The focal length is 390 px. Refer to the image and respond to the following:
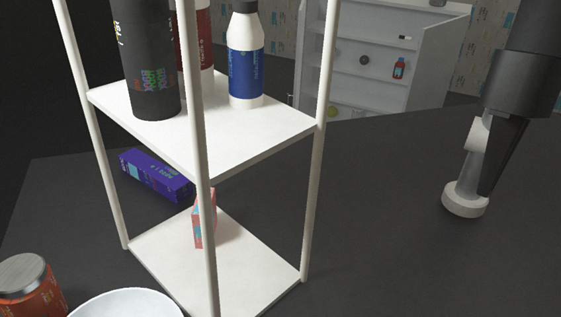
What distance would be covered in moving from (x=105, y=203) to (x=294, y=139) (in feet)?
1.69

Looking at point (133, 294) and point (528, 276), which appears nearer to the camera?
point (133, 294)

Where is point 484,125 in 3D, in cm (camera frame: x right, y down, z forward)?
(37.4, -6.0, 71.5)

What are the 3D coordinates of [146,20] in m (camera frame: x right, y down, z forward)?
(-0.138, -0.143, 0.403)

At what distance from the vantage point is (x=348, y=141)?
1025 millimetres

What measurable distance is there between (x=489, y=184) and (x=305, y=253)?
284 millimetres

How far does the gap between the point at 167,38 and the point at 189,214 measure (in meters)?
0.42

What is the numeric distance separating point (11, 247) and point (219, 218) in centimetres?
36.8

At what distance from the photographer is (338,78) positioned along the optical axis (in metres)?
2.42

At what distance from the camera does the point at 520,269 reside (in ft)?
2.29

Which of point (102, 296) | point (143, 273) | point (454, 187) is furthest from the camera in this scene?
point (454, 187)

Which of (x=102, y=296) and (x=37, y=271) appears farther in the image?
(x=102, y=296)

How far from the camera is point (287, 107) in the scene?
1.678ft

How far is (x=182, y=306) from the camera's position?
1.970 feet

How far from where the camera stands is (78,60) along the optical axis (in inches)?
19.65

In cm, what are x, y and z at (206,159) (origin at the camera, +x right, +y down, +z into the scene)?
(-6.8, 0.1, 35.9)

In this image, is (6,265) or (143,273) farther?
(143,273)

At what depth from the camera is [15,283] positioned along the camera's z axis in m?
0.51

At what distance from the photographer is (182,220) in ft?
2.46

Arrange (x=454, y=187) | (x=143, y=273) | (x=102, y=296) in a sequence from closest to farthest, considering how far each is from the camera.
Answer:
(x=102, y=296) < (x=143, y=273) < (x=454, y=187)

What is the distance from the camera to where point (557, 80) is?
1.386 ft

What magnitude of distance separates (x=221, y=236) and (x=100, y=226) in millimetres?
236

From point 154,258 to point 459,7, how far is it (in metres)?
1.84
